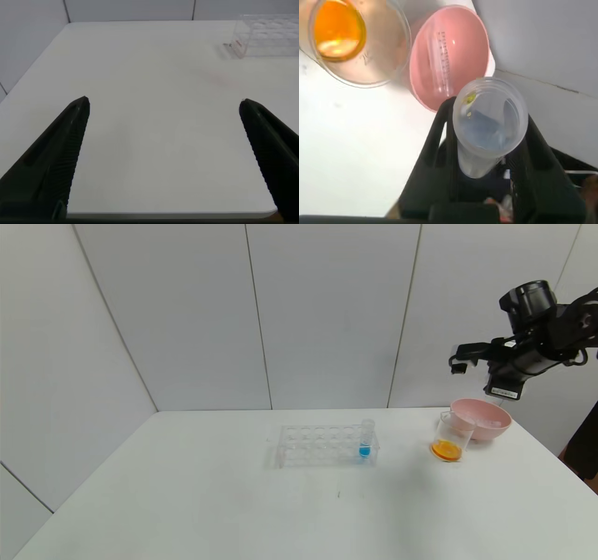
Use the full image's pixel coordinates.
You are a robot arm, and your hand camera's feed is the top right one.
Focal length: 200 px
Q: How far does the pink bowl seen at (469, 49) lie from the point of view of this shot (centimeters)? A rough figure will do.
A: About 34cm.
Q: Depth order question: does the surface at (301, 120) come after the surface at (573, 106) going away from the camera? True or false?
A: False.
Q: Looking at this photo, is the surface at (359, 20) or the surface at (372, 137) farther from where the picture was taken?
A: The surface at (372, 137).
